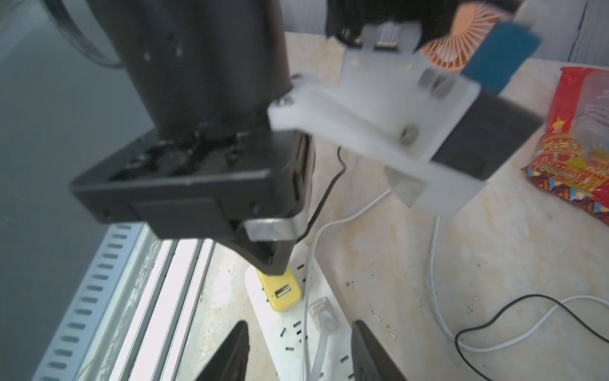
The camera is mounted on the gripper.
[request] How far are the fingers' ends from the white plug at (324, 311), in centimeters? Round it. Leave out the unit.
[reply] 14
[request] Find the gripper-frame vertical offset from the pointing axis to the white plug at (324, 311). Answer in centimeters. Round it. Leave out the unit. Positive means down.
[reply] 11
